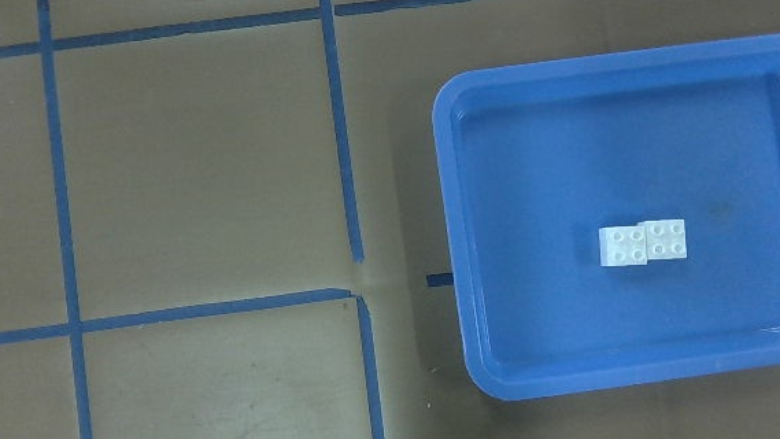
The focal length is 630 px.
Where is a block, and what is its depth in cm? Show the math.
Position in the image: (624, 243)
Endpoints: (599, 246), (644, 246)
Apparent size = 644 - 599 = 45 px
Real size ≈ 3.6 cm
Depth = focal length × real size / apparent size = 630 × 3.6 / 45 = 50.4 cm
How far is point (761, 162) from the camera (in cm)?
54.2
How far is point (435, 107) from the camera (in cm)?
50.2
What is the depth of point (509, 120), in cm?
54.0
